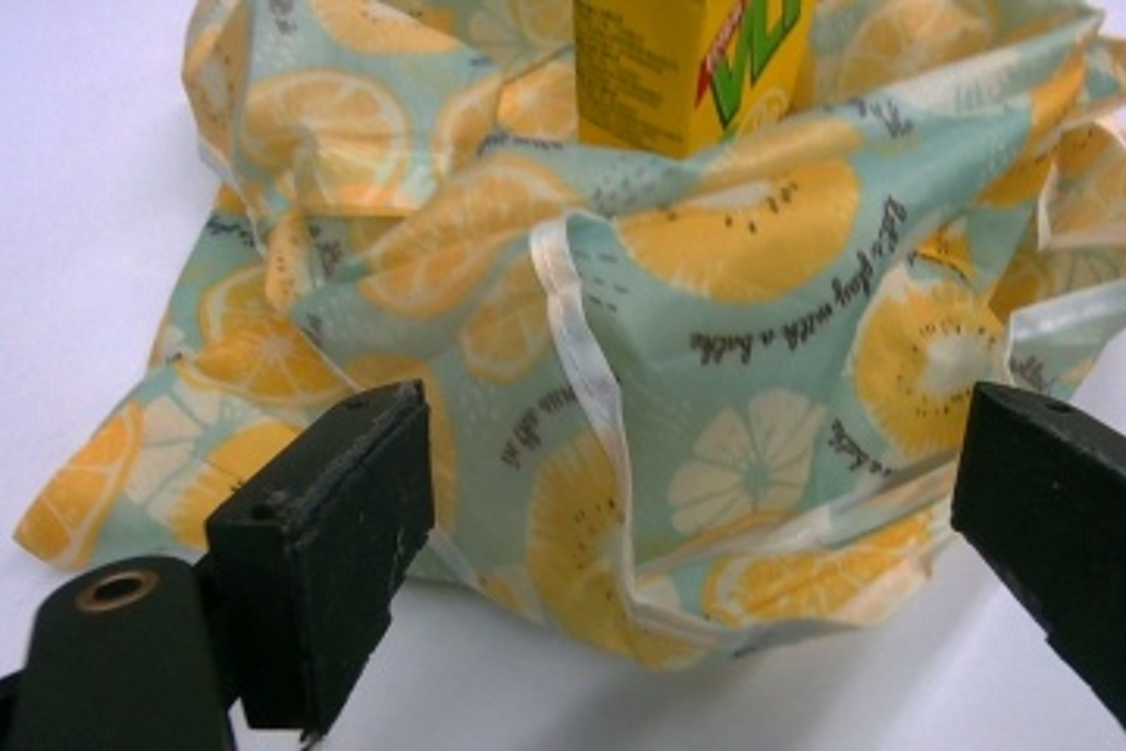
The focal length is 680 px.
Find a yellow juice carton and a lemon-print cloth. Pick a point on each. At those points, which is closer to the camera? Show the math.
Yellow juice carton: at (686, 64), depth ≈ 16.3 cm
Lemon-print cloth: at (695, 336), depth ≈ 12.7 cm
Comparison: 12.7 < 16.3
Closer: lemon-print cloth
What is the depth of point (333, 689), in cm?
7.1
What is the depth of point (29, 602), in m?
0.158
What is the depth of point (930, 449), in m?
0.170
